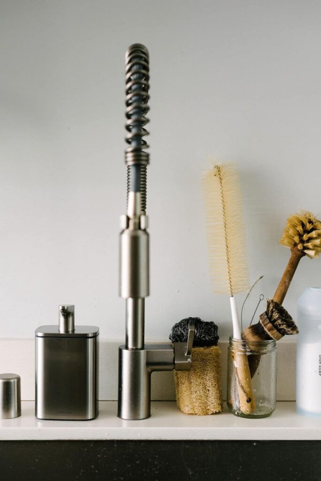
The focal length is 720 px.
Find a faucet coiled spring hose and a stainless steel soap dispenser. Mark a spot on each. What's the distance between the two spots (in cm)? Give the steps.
Faucet coiled spring hose: at (136, 120), depth: about 93.4 cm
Stainless steel soap dispenser: at (66, 369), depth: about 105.5 cm
Offset in the image plane: about 36.3 cm
Depth offset = 105.5 - 93.4 = 12.1 cm
Distance = sqrt(offset in the image plane^2 + depth offset^2) = sqrt(36.3^2 + 12.1^2) = 38.3 cm
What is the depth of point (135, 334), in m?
1.064
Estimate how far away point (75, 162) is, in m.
1.171
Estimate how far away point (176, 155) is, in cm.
117.1
